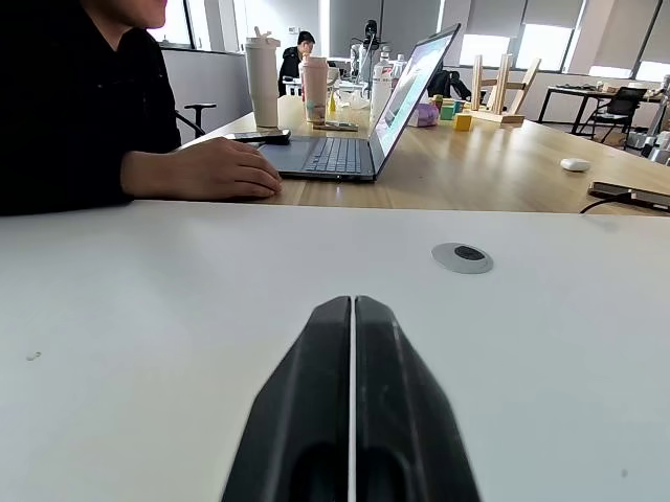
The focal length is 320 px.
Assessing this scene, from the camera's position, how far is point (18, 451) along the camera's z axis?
0.474ft

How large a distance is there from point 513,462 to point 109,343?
9.42 inches

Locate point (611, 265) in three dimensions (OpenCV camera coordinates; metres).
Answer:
(0.259, -0.007, 0.304)

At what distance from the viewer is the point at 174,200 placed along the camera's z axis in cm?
39.9

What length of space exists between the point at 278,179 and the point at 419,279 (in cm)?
26.8

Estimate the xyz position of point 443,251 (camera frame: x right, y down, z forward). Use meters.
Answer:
(0.100, -0.020, 0.312)

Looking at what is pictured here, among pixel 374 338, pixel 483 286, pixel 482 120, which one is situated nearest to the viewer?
pixel 374 338

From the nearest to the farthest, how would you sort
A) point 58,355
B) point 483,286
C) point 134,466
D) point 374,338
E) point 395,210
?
1. point 374,338
2. point 134,466
3. point 58,355
4. point 483,286
5. point 395,210

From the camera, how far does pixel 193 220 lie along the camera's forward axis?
0.350 meters

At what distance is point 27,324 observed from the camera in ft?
0.693

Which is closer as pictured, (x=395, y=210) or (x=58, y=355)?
(x=58, y=355)

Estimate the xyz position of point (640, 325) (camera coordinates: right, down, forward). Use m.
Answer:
(0.224, 0.040, 0.236)

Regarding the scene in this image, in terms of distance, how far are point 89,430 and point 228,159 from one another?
12.90 inches

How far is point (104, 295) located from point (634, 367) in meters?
0.372

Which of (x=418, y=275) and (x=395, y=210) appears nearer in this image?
(x=418, y=275)

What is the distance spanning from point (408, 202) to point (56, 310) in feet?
1.254

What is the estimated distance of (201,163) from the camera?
0.390 m

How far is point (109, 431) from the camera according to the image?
0.156m

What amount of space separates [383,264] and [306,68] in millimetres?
856

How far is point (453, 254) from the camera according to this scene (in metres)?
0.309

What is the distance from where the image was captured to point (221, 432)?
15.8cm

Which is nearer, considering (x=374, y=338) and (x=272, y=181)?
(x=374, y=338)

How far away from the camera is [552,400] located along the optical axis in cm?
18.2
